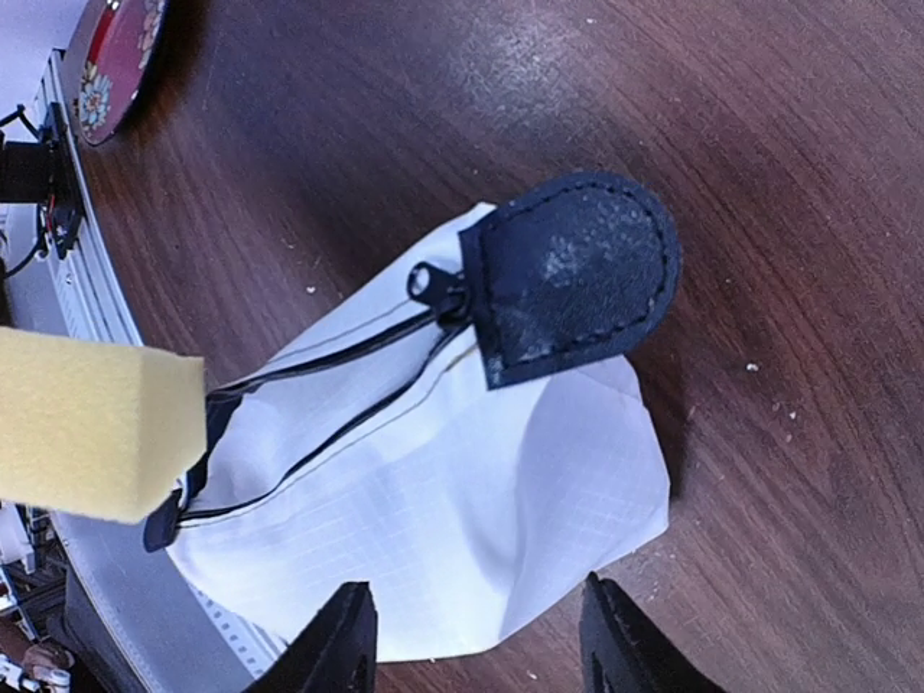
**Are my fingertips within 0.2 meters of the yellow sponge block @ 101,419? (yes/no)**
Yes.

